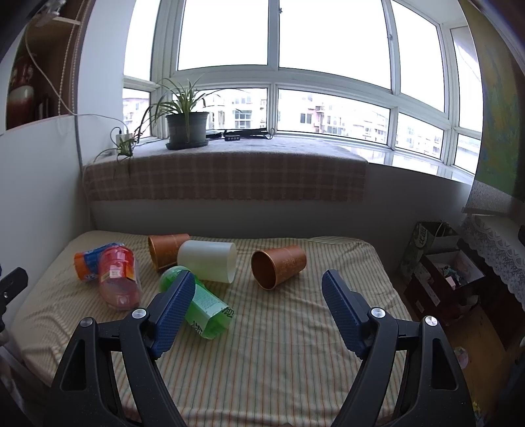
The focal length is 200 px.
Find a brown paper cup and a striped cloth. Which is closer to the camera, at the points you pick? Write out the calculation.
Brown paper cup: at (266, 270), depth ≈ 36.7 cm
Striped cloth: at (281, 365), depth ≈ 21.6 cm
Depths: 21.6 < 36.7
Closer to the camera: striped cloth
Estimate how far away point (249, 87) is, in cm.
105.5
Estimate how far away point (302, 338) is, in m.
0.254
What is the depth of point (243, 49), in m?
0.927
